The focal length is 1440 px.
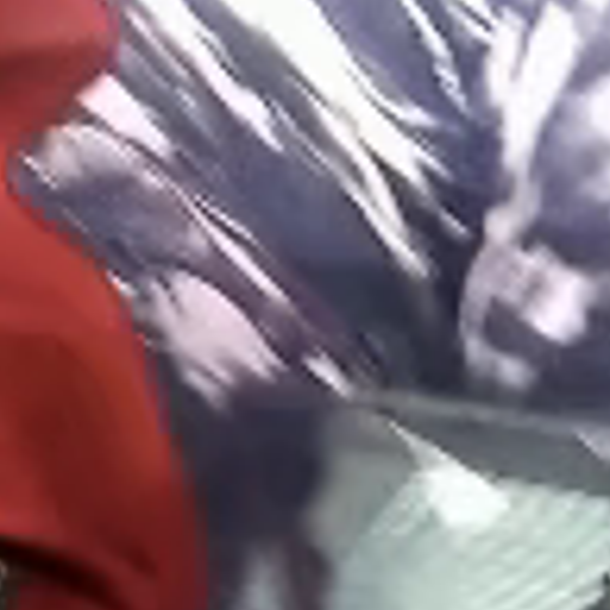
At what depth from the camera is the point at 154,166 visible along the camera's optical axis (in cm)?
28.2

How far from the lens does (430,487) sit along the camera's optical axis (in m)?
0.287

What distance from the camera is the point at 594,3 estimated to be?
0.704 feet

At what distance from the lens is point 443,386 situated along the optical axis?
0.271m

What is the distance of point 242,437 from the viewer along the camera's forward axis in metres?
0.311

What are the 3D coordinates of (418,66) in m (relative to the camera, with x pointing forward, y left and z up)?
(0.237, -0.018, 0.038)

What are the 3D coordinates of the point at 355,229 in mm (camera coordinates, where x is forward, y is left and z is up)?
(263, -9, 14)

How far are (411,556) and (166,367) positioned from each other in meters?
0.066

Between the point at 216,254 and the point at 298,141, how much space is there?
0.119ft

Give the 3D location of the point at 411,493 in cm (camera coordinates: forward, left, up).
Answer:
(29.1, -2.2, -3.8)

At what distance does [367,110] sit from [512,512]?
0.278 feet

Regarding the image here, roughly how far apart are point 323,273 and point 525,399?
0.044 m

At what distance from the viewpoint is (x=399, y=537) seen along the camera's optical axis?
0.983 feet

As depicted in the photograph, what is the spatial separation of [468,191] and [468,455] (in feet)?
0.189

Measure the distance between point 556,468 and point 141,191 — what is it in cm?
9.7

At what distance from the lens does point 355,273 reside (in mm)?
268

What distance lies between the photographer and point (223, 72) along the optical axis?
0.260 meters

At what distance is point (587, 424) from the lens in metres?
0.256
